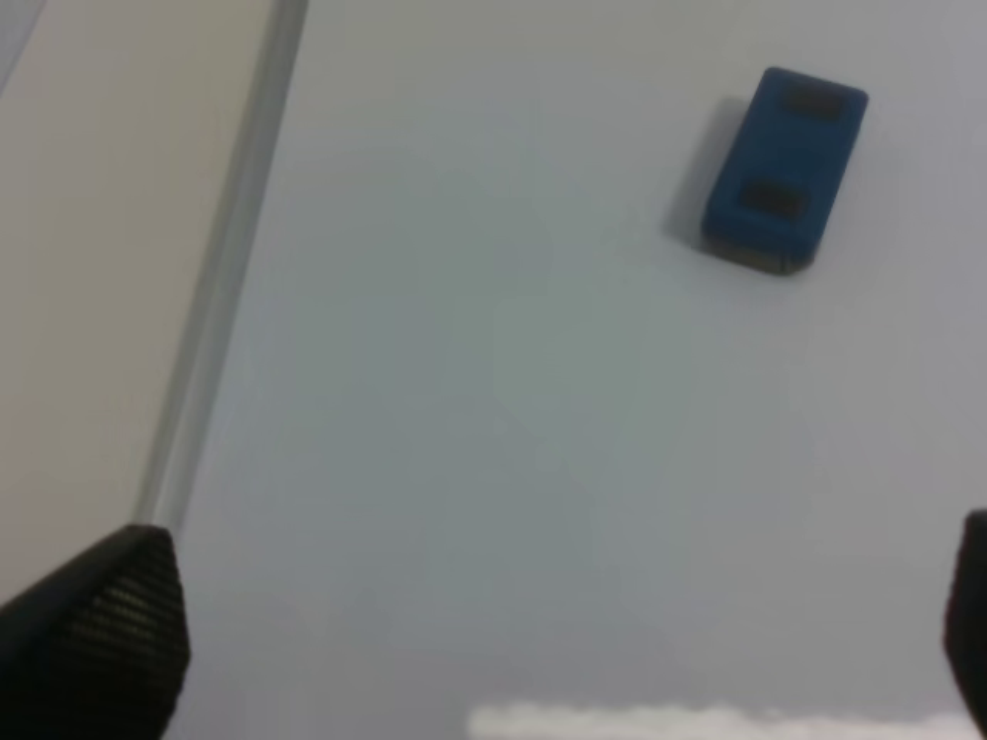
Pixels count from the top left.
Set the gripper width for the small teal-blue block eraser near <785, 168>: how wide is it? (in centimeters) Approximately 5.3 centimeters.
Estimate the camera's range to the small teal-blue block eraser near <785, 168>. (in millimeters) Approximately 447 millimeters.
